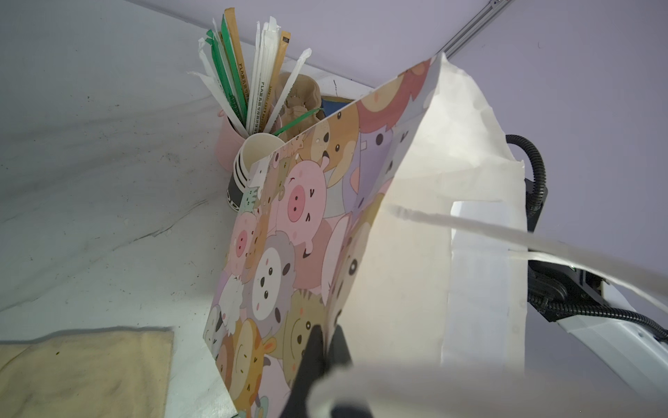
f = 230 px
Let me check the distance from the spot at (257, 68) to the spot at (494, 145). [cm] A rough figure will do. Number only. 34
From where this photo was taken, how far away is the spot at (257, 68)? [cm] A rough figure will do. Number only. 36
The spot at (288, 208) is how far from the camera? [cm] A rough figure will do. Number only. 19
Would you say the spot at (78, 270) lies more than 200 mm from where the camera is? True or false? true
